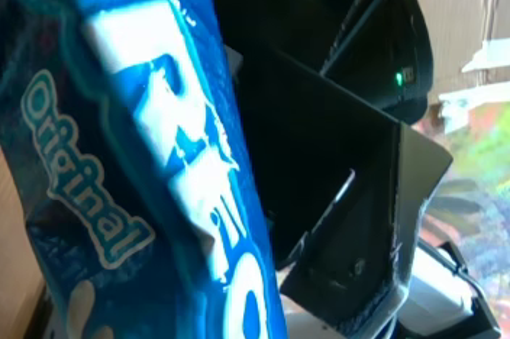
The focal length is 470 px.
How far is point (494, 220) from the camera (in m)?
1.080
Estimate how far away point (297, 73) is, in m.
0.146
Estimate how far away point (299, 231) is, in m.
0.168
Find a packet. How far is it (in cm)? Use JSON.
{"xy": [92, 47], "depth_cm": 6.7}
